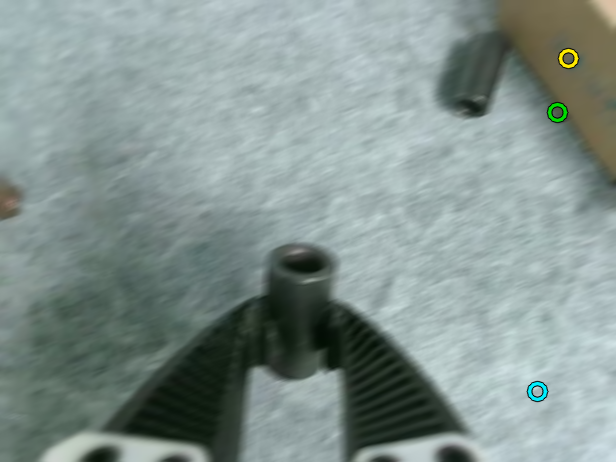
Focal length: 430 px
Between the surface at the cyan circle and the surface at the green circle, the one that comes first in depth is the surface at the cyan circle.
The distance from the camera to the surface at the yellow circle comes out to 17.3 cm.
